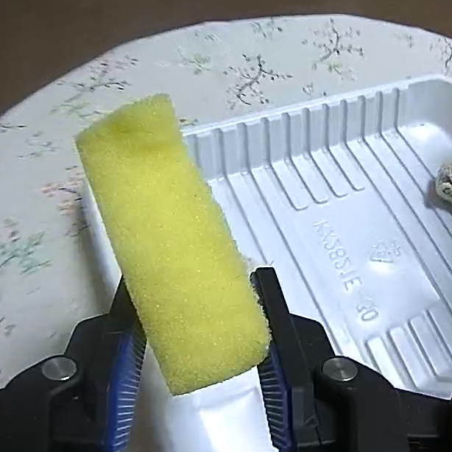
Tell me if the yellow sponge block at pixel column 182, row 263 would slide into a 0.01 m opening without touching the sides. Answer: no
